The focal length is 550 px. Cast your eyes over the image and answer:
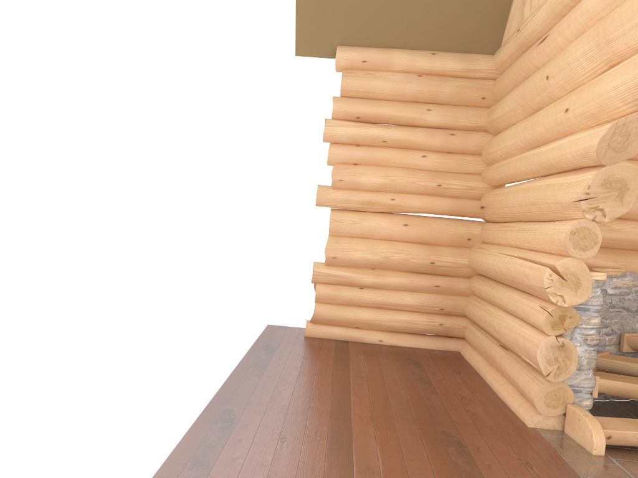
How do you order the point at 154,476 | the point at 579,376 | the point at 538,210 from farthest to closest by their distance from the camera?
the point at 538,210 > the point at 579,376 > the point at 154,476

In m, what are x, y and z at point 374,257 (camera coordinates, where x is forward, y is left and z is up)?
(8.17, -0.82, -0.27)

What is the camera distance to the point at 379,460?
13.7 ft

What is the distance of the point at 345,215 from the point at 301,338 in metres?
1.96

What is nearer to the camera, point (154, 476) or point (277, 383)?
point (154, 476)

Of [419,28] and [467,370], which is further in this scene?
[419,28]

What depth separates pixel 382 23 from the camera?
793cm

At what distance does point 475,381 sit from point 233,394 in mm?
2986

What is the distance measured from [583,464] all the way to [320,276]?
4.59m

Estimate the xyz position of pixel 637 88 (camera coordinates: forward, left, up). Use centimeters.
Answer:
(383, -220, 105)

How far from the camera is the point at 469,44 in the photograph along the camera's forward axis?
26.3ft

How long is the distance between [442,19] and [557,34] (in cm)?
255

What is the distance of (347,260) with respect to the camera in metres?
8.22

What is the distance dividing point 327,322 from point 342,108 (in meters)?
3.20

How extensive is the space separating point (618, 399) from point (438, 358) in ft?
7.27

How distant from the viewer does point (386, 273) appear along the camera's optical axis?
27.2 ft

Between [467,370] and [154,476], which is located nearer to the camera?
[154,476]

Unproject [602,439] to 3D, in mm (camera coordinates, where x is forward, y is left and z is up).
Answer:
(4637, -2377, -1686)

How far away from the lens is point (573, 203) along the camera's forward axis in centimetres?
494

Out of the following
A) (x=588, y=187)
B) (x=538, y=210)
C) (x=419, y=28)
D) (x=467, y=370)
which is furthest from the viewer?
(x=419, y=28)

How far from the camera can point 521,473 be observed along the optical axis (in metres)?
4.14

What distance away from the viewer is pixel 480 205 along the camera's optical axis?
817cm

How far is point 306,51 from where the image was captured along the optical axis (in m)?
8.30
